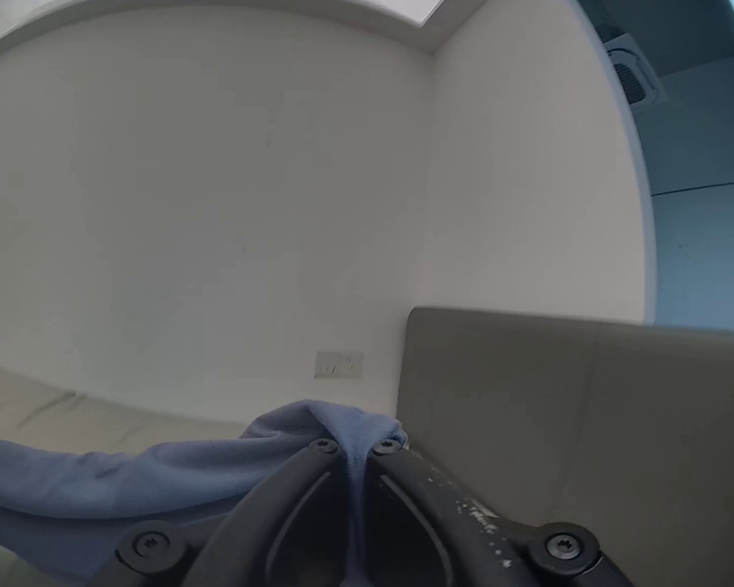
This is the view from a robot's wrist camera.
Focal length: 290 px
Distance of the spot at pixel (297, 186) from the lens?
958 mm
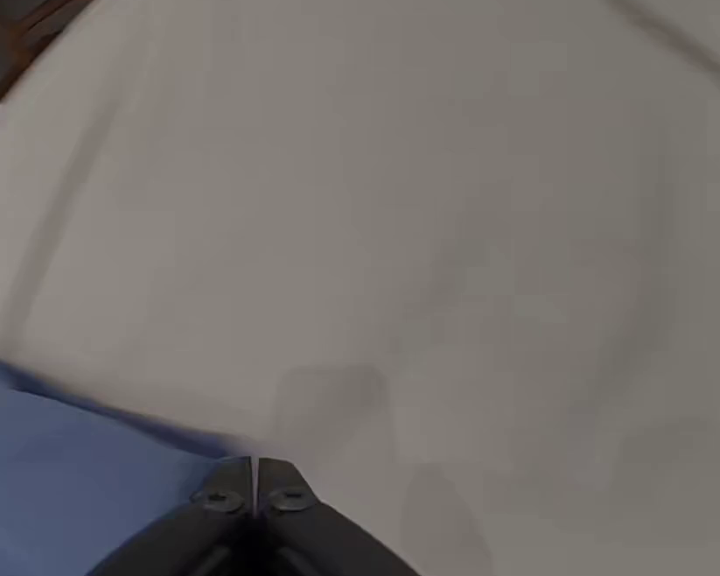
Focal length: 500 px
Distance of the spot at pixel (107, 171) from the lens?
312 mm
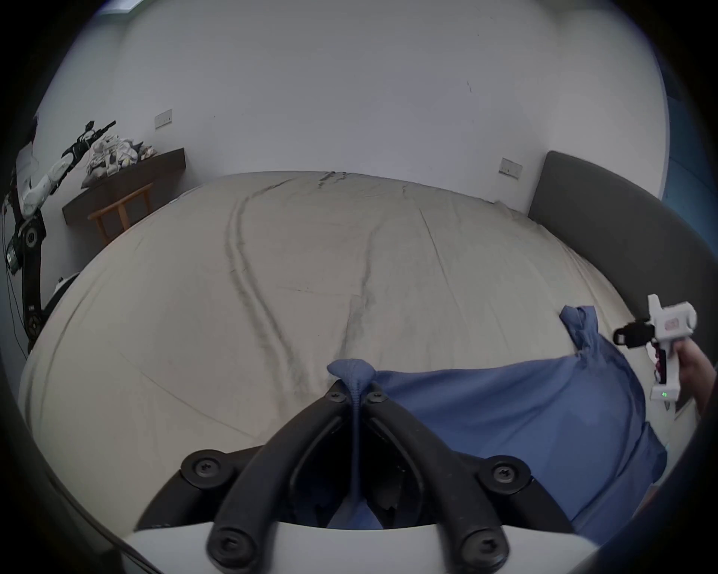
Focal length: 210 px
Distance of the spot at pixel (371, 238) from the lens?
460 mm
